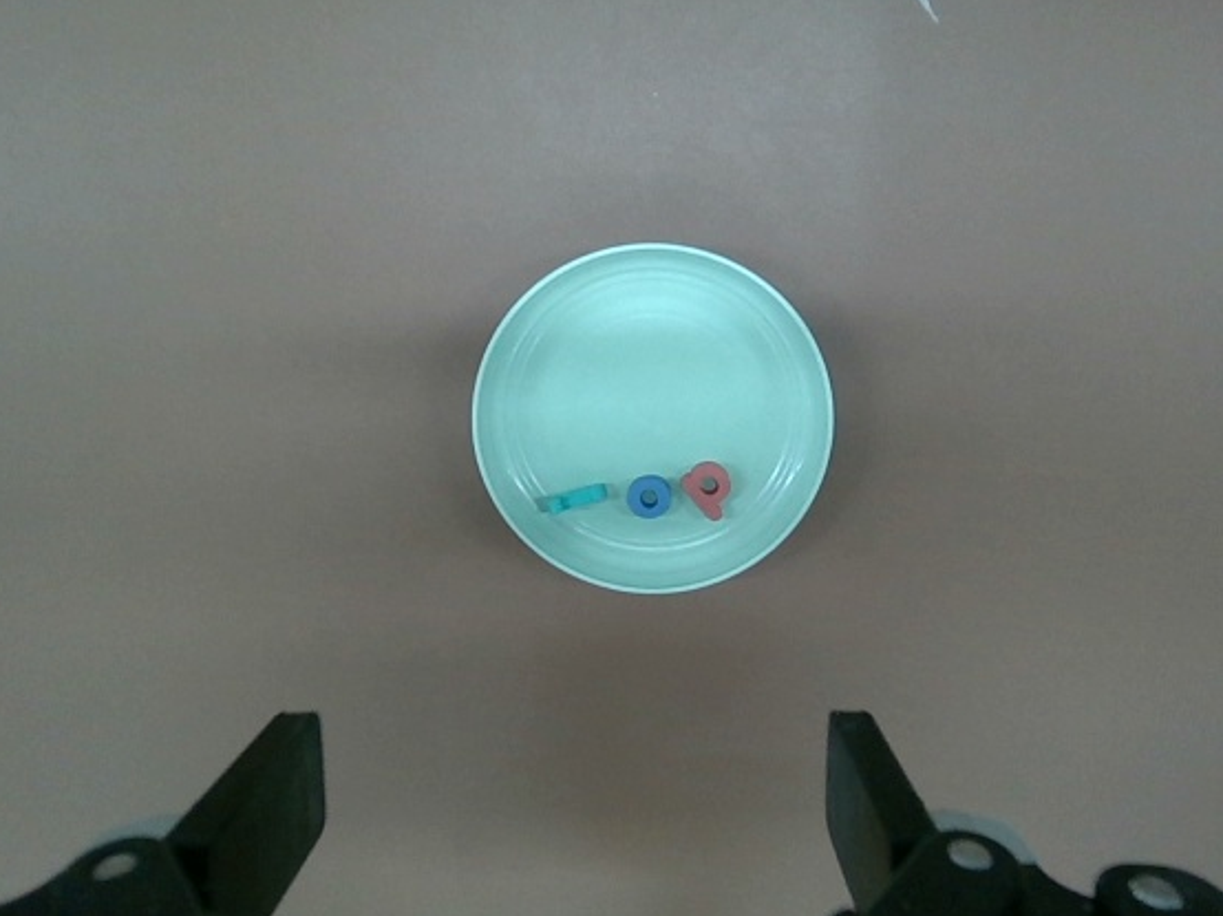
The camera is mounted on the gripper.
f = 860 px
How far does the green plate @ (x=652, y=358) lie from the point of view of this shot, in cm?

about 48.2 cm

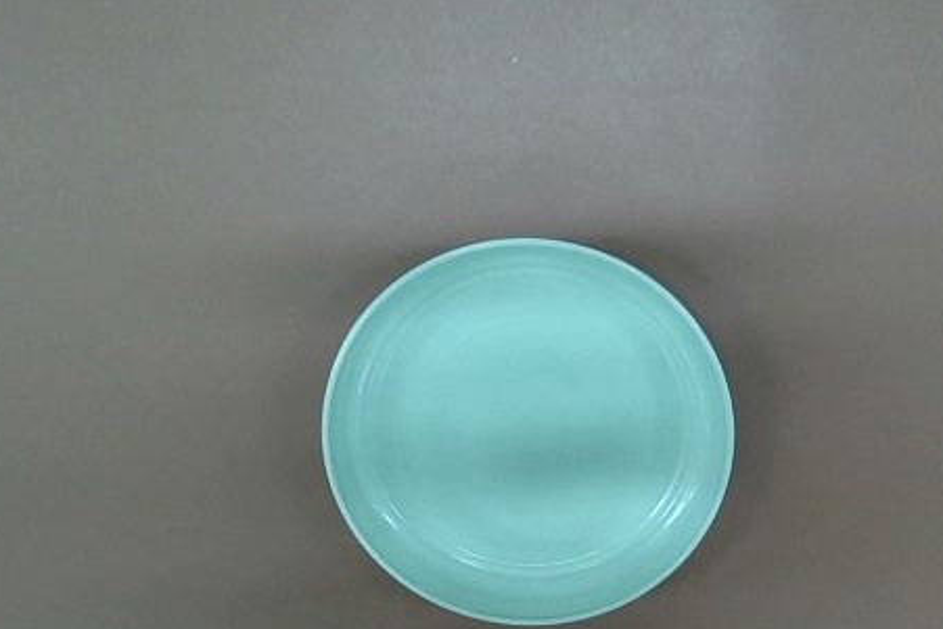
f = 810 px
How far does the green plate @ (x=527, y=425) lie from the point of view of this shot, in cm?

about 40.9 cm

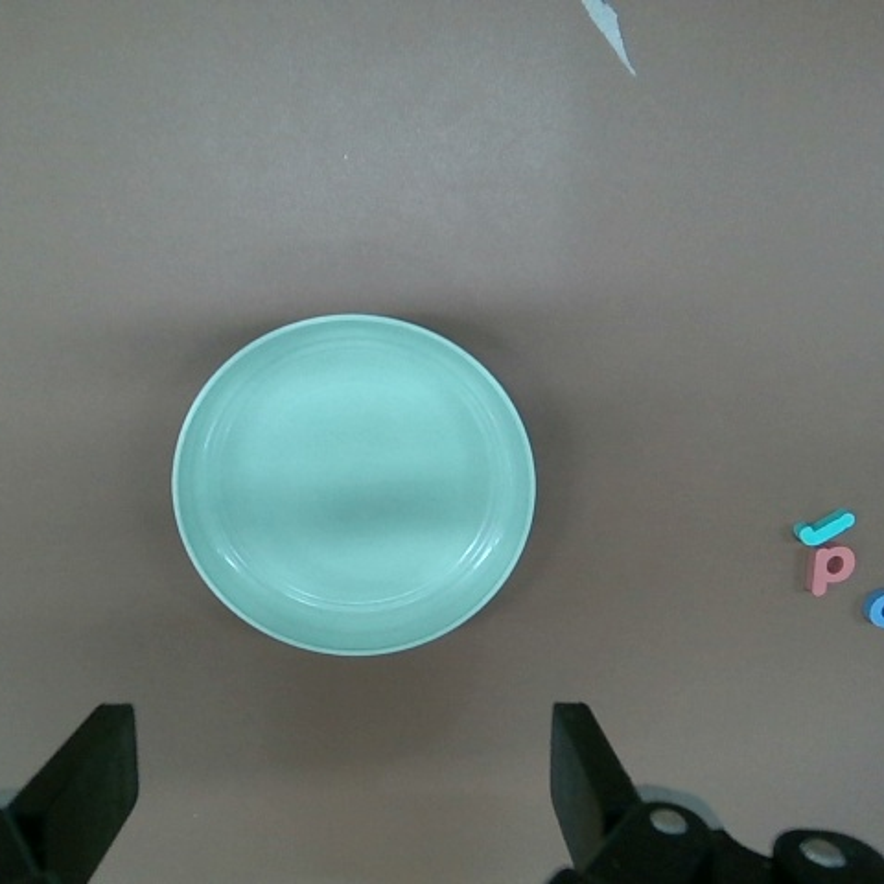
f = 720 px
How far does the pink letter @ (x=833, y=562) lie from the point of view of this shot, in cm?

about 43.5 cm

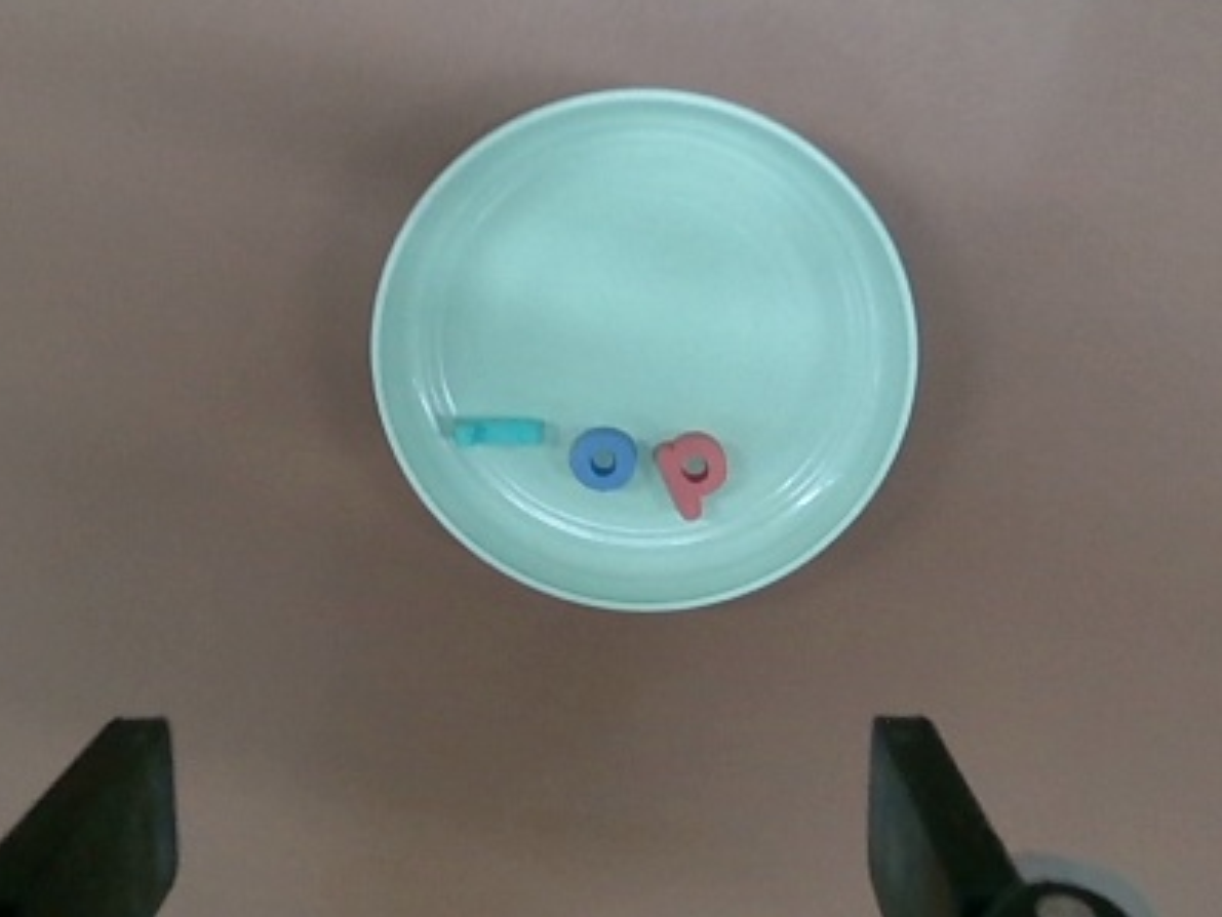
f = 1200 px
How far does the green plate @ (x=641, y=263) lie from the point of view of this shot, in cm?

about 44.6 cm

